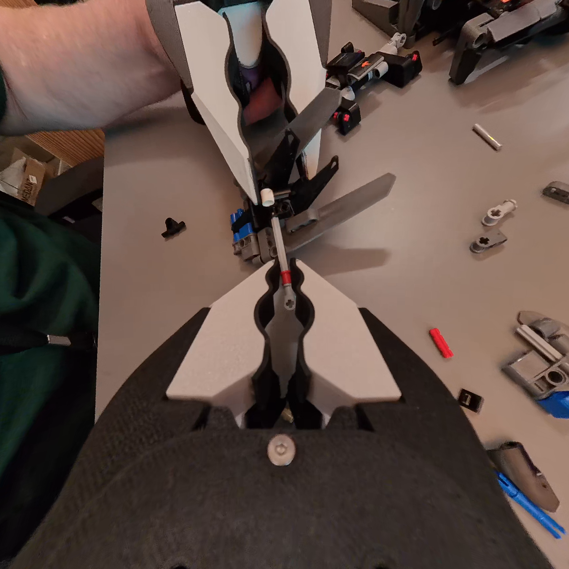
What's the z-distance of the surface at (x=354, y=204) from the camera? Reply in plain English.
Measured from the camera, the surface at (x=354, y=204) is 5.0 in away.
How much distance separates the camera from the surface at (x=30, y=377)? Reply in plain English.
The surface at (x=30, y=377) has a depth from the camera of 7.1 in.
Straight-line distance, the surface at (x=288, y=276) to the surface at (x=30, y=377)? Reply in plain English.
A straight line from the surface at (x=288, y=276) to the surface at (x=30, y=377) would be 8.4 in long.
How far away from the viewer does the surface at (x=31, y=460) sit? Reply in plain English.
In camera coordinates, the surface at (x=31, y=460) has a depth of 7.1 in.
